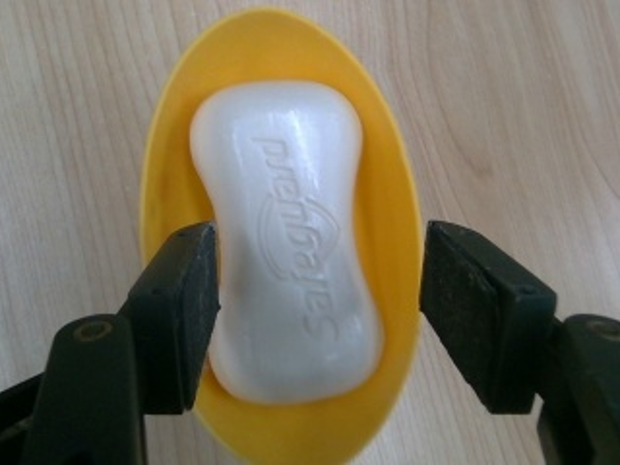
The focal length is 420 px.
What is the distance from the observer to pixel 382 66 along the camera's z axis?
0.609 ft

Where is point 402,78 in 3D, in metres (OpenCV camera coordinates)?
(0.040, -0.068, 0.187)

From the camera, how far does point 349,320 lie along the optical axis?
129 mm

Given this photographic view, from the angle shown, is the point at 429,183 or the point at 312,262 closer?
the point at 312,262

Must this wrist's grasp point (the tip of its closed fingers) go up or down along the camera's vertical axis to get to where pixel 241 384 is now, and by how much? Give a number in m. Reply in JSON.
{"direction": "down", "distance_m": 0.034}

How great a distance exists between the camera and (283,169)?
5.17 inches

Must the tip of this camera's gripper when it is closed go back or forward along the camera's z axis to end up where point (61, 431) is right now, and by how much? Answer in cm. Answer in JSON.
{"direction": "back", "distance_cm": 6.5}

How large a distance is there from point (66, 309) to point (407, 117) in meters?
0.159

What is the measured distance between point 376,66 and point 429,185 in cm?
5.6

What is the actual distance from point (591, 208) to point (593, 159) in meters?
0.023

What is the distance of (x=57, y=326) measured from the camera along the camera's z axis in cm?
15.3

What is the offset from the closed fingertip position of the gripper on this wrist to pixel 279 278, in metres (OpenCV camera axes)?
(-0.011, 0.006, -0.001)

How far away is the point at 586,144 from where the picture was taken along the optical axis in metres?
0.197

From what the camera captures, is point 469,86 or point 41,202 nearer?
point 41,202

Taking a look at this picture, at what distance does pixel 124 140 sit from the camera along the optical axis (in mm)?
162

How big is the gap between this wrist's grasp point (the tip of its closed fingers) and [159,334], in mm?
53

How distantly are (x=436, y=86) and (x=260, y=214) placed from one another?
0.115 meters

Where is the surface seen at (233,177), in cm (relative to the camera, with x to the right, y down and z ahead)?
(-2.4, -1.7, 13.0)

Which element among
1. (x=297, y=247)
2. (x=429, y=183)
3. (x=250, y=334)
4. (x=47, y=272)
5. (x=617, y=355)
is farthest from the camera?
(x=429, y=183)

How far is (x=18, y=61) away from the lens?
0.158m

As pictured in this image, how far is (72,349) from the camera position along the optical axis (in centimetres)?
6.1

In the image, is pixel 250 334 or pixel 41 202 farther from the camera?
pixel 41 202

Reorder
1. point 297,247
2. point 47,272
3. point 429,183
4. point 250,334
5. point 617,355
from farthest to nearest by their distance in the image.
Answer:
1. point 429,183
2. point 47,272
3. point 297,247
4. point 250,334
5. point 617,355

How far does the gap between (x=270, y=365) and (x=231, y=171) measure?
2.34 inches

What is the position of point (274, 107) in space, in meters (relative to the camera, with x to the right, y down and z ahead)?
(-0.011, -0.039, 0.132)

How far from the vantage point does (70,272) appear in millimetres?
155

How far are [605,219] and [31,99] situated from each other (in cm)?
24.8
